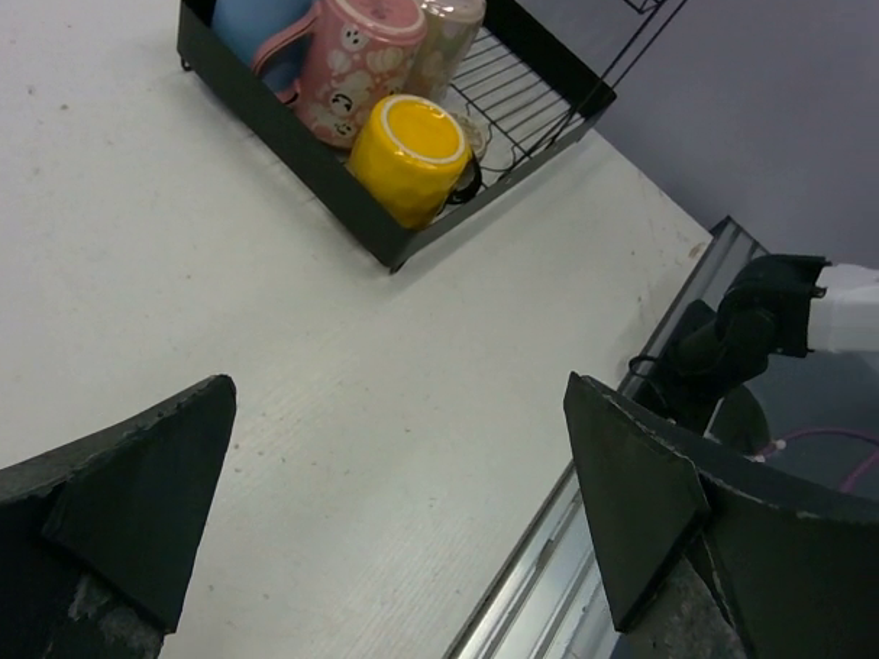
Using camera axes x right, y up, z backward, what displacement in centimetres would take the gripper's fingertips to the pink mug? (-3.3, 23.6, -26.6)
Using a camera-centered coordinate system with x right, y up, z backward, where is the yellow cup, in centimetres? (-1.0, 11.6, -41.1)
